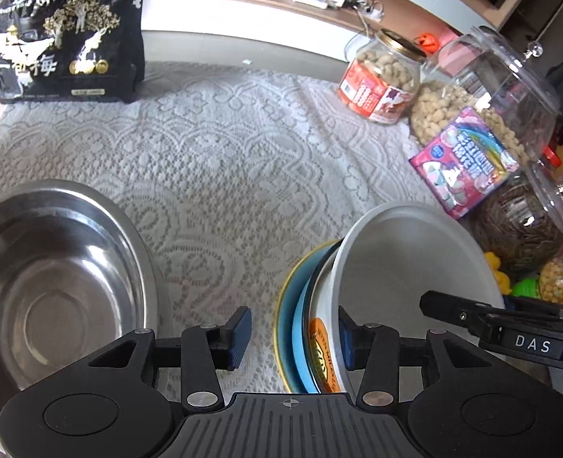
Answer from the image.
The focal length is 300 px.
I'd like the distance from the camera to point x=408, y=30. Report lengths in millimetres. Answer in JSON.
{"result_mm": 1676}
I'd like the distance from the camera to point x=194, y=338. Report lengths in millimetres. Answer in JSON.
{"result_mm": 92}
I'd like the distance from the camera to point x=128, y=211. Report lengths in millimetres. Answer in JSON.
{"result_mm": 249}
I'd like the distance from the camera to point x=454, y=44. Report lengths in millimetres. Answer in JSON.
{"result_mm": 379}
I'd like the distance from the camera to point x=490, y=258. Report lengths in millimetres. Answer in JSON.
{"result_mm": 342}
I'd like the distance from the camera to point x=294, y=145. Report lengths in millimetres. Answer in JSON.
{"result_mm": 363}
